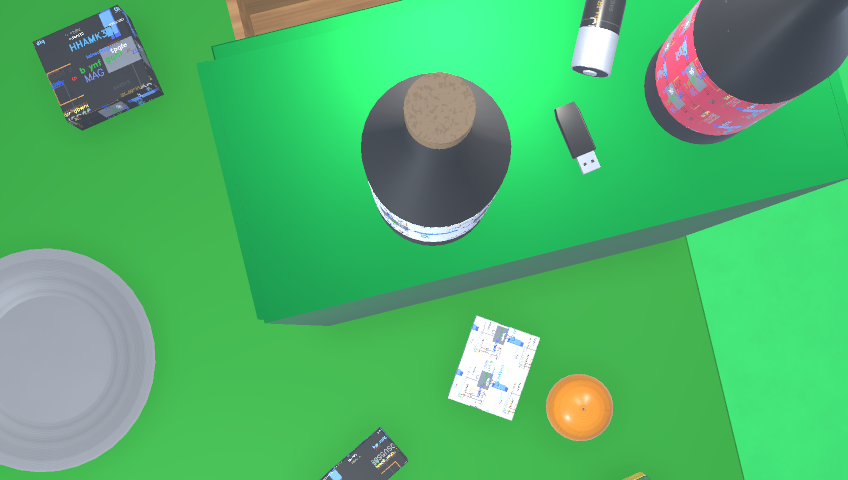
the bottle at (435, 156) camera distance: 57.2 cm
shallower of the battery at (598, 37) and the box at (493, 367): The battery
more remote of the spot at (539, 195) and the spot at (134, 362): The spot at (134, 362)
